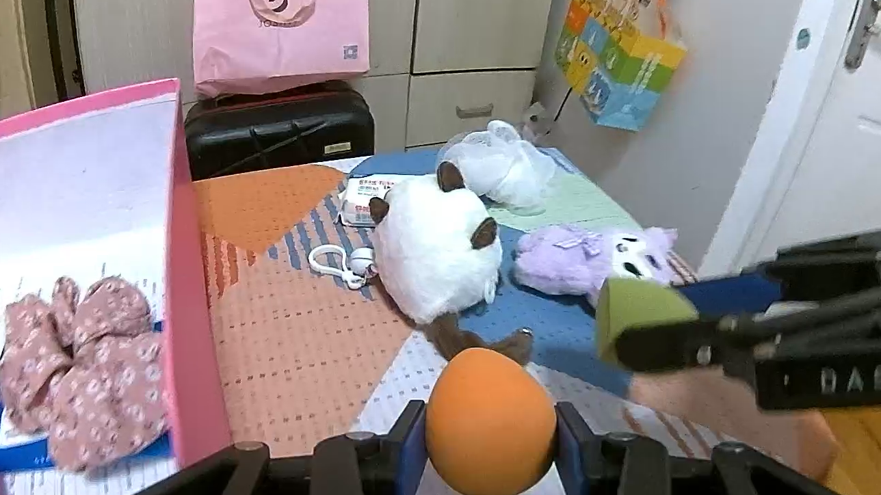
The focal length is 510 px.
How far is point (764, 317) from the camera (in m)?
0.14
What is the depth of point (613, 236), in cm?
32.4
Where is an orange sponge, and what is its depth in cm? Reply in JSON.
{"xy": [491, 424], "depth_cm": 12.7}
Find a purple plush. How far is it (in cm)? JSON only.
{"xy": [576, 259], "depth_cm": 30.6}
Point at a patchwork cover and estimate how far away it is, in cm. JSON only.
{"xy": [289, 344], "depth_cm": 26.3}
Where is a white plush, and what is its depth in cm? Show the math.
Location: (436, 245)
Edges: (407, 178), (462, 309)
Span in the image = √((462 - 407)² + (309 - 178)²) = 142 px
Real span ≈ 7.8 cm
Distance from the camera = focal length · real span / span in the image = 510 · 7.8 / 142 = 28.0 cm
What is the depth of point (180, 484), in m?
0.07
